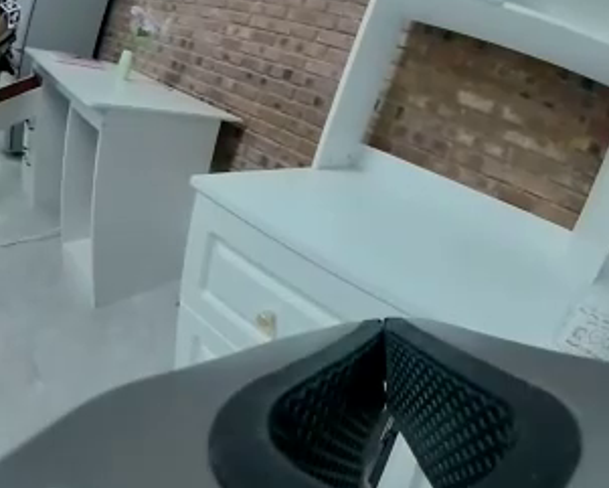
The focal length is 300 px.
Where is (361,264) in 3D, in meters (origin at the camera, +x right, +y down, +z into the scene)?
(0.071, 0.027, 0.388)

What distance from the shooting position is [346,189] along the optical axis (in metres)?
0.67

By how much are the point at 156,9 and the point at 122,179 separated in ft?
3.88

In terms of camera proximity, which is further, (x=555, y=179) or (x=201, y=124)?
(x=201, y=124)

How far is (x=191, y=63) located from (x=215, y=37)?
188 mm

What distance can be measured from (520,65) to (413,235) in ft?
2.19

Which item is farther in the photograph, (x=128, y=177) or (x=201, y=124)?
(x=201, y=124)

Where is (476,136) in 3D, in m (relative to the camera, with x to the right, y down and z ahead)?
(0.510, -0.312, 0.778)

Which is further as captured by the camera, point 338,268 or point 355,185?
point 355,185

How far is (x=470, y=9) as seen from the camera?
1.639 ft

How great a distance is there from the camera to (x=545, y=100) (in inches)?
25.13

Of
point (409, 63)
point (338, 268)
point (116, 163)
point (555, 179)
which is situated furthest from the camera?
point (116, 163)

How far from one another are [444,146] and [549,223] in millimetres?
392

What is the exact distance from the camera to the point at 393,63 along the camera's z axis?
842 mm

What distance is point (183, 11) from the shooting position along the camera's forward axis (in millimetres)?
1271

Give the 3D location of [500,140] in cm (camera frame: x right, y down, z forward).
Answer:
(57.5, -29.2, 74.4)

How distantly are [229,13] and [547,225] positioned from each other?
1.49 meters

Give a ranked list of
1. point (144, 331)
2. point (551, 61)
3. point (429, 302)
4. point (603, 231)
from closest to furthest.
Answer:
1. point (429, 302)
2. point (603, 231)
3. point (551, 61)
4. point (144, 331)

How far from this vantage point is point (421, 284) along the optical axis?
378 mm

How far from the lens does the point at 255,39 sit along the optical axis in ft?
3.58

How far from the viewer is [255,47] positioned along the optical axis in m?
1.10

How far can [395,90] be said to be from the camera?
34.06 inches

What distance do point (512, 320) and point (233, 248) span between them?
1.316 feet
